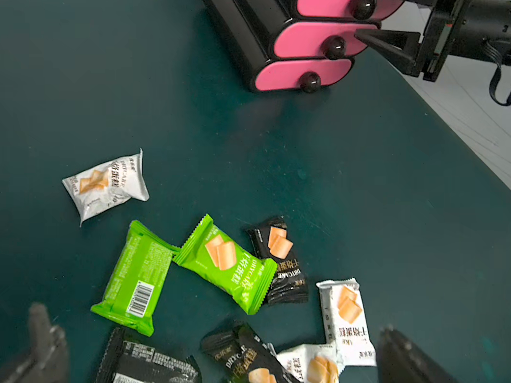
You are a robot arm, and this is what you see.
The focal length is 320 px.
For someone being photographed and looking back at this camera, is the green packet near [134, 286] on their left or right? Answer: right
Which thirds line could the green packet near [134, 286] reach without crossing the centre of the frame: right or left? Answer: left
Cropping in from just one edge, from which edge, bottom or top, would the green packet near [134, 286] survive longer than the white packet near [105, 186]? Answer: top
